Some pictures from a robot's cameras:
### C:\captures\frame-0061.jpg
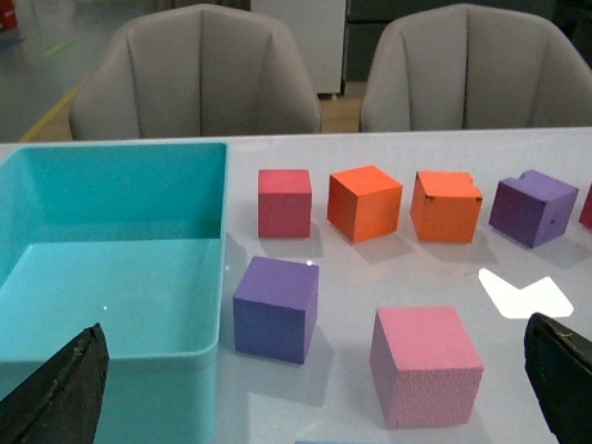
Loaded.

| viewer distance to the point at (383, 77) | 1018mm |
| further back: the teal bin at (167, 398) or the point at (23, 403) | the teal bin at (167, 398) |
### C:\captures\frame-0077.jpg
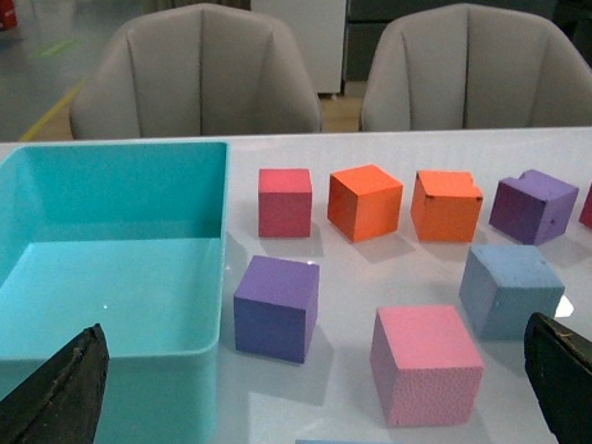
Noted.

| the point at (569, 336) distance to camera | 93mm |
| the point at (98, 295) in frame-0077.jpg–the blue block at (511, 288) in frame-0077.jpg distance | 376mm |
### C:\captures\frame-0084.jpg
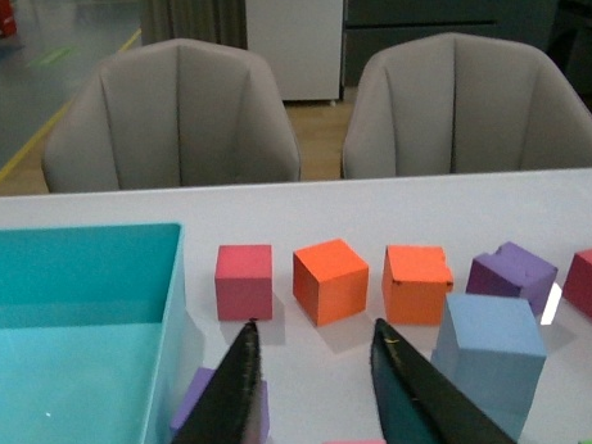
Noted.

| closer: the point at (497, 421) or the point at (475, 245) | the point at (497, 421) |
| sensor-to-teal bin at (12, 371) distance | 489mm |
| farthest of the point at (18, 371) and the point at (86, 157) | the point at (86, 157) |
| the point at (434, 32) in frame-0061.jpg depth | 1075mm |
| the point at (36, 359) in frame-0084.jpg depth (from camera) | 503mm |
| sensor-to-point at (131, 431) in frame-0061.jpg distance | 336mm |
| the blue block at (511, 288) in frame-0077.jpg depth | 429mm |
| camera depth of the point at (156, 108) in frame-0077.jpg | 1038mm |
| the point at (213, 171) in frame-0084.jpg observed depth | 1030mm |
